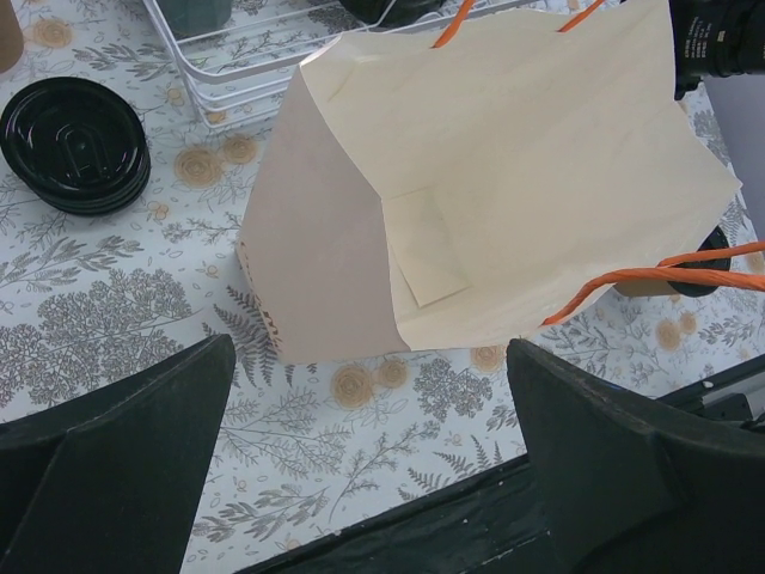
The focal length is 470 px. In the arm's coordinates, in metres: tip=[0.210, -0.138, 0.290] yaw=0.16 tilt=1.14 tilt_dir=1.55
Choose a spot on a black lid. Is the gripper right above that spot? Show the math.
Black lid: pixel (73, 138)
Spot straight below the gripper: (254, 381)
Gap right in the picture ≈ -0.145 m
Gap up in the picture ≈ 0.165 m
Picture right, in the arm's axes = (cos(yaw), sin(yaw)) = (cos(0.16), sin(0.16)) = (0.987, 0.159)
Picture up, in the arm's axes = (-sin(yaw), cos(yaw)) = (-0.159, 0.987)
Move = gap right × picture right + gap up × picture up = -0.145 × (0.987, 0.159) + 0.165 × (-0.159, 0.987) = (-0.169, 0.140) m
Goal = tip + move = (0.210, -0.138) + (-0.169, 0.140) = (0.041, 0.002) m
Distance to move = √((-0.169)² + 0.140²) = 0.219 m
Lined up (within 0.02 m)? 0.219 ≥ 0.02, so no
